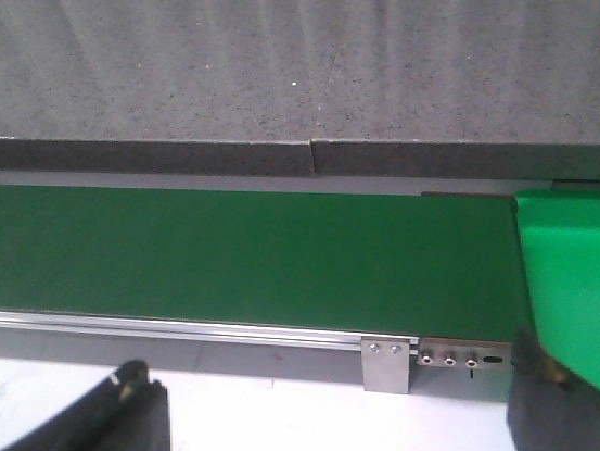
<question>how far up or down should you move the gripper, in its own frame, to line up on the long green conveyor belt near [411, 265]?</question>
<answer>Down: 84 millimeters</answer>
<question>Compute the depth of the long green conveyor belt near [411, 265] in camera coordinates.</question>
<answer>Approximately 406 millimeters</answer>
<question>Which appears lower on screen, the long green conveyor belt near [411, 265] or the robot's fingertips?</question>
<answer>The robot's fingertips</answer>
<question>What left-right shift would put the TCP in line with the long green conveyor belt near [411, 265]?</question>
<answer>Right: 62 millimeters</answer>
